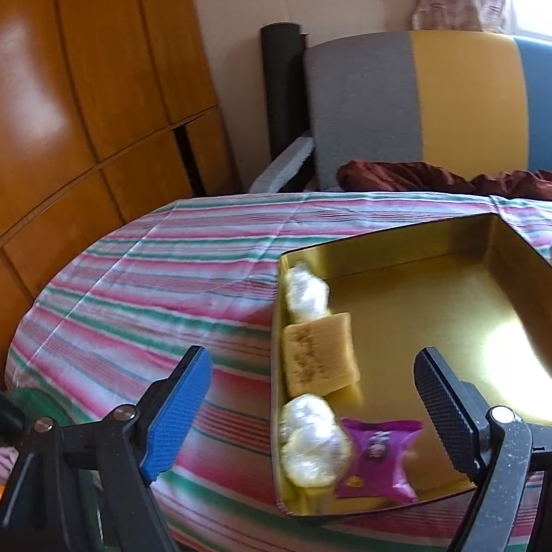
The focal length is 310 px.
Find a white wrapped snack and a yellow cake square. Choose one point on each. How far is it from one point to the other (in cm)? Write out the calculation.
White wrapped snack: at (308, 297), depth ≈ 31.0 cm
Yellow cake square: at (319, 359), depth ≈ 24.7 cm
Offset in the image plane ≈ 4.6 cm
Depth offset = 31.0 - 24.7 = 6.3 cm
Total distance = √(offset in the image plane² + depth offset²) = √(4.6² + 6.3²) = 7.8 cm
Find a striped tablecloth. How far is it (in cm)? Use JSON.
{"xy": [162, 275], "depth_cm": 46.6}
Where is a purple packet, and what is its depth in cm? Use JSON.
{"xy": [381, 459], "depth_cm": 16.4}
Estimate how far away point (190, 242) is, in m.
0.535
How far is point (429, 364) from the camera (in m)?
0.101
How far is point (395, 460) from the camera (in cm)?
16.1
